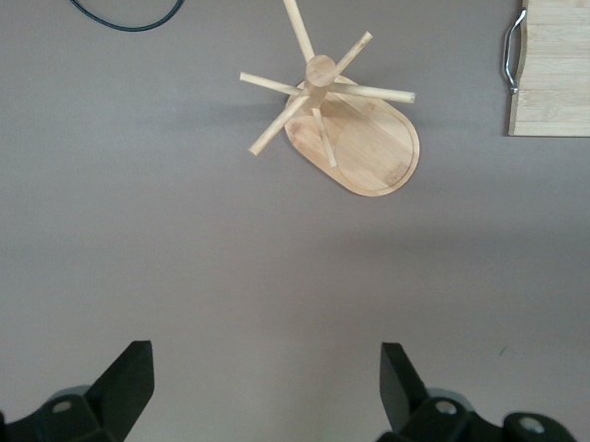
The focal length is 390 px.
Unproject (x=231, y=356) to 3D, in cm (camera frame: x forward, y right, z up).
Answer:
(66.0, -10.9, -23.2)

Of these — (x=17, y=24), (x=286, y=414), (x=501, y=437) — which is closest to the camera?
(x=501, y=437)

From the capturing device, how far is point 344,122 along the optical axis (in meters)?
0.584

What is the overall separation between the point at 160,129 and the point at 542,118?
578 mm

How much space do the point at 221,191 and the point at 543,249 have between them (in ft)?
1.735

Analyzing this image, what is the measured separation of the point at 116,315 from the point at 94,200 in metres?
0.197

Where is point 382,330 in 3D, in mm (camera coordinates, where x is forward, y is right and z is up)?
(652, 148, -185)

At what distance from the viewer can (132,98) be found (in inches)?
22.90

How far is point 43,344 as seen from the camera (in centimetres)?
65.5

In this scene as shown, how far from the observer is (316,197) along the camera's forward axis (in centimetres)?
61.1

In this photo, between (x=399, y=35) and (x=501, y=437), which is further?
(x=399, y=35)

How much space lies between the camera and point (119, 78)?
0.576m

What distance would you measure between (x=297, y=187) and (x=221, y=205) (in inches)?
4.92

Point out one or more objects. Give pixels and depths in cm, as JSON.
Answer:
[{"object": "table", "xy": [264, 352], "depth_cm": 65.9}]

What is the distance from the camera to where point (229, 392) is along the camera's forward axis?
673 millimetres

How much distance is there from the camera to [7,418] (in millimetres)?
680

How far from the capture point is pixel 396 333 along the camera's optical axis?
654 millimetres

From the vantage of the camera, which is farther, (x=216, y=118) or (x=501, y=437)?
(x=216, y=118)
